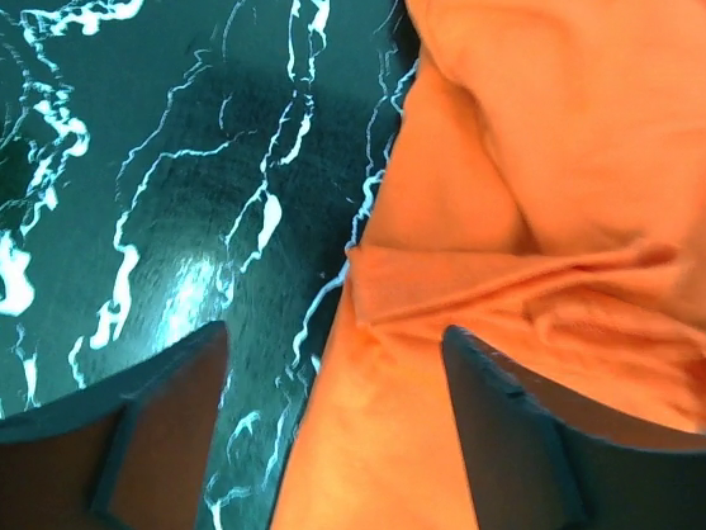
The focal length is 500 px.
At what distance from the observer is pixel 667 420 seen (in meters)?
0.221

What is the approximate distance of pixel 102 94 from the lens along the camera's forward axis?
233mm

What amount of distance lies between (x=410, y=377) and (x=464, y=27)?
0.506 feet

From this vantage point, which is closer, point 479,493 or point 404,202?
point 479,493

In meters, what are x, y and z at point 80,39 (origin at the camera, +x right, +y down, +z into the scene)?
(-0.129, -0.107, 0.231)

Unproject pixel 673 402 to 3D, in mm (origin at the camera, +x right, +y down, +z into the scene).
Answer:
(144, 62, 222)

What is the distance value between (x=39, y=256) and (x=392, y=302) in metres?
0.170

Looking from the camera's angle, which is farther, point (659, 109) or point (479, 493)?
point (659, 109)

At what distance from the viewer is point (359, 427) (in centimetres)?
22.8

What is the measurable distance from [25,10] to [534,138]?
242 mm

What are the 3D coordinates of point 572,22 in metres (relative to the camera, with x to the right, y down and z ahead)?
(0.098, -0.108, 0.223)

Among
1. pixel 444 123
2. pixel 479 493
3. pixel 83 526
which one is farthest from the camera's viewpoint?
pixel 444 123

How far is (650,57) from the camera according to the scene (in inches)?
9.20

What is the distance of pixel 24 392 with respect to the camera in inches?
9.25

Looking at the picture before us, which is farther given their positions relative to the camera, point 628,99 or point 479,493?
point 628,99

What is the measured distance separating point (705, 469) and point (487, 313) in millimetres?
170

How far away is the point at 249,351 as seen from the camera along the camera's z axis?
0.241 metres

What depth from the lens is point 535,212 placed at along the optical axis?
217 millimetres

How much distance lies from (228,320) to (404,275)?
3.51 inches

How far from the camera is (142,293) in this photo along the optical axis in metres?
0.237

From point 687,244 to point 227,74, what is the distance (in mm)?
232

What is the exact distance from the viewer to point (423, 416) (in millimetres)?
226

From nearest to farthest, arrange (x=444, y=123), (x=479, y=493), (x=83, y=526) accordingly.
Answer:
(x=83, y=526) < (x=479, y=493) < (x=444, y=123)
